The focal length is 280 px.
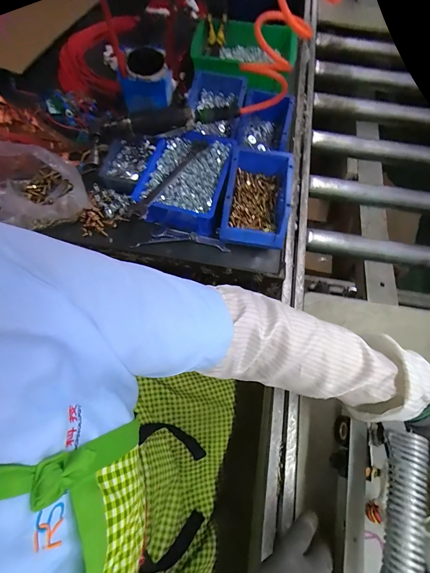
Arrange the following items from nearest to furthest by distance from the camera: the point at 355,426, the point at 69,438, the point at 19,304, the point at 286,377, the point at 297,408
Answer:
the point at 19,304 → the point at 69,438 → the point at 286,377 → the point at 355,426 → the point at 297,408

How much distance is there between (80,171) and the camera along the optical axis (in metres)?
0.551

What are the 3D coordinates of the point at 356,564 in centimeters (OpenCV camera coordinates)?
(14.8, 29.2, 29.2)

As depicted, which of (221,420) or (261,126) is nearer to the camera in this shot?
(221,420)

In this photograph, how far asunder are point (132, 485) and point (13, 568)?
0.097m

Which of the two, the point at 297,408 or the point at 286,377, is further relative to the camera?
the point at 297,408

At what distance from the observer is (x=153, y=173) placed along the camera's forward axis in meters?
0.504

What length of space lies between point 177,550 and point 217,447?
157 millimetres

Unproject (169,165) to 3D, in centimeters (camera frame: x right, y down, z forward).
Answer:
(-8.6, -22.6, 52.1)

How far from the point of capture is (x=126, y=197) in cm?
53.5

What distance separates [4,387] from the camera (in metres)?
0.141

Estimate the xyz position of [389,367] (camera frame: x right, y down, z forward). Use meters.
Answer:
(0.183, 0.084, 0.291)

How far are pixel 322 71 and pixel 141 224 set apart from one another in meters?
0.700

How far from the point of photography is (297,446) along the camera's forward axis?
0.408 m

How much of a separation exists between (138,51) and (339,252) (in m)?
0.547

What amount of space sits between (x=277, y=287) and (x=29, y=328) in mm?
432

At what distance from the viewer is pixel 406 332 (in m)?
0.480

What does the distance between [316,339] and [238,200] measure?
0.339m

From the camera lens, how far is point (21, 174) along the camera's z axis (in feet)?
1.680

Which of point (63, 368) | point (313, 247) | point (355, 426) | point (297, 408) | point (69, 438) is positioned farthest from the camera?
point (313, 247)

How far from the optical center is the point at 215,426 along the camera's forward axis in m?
0.530

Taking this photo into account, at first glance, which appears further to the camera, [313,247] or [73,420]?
[313,247]

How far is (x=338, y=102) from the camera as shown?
2.347 feet
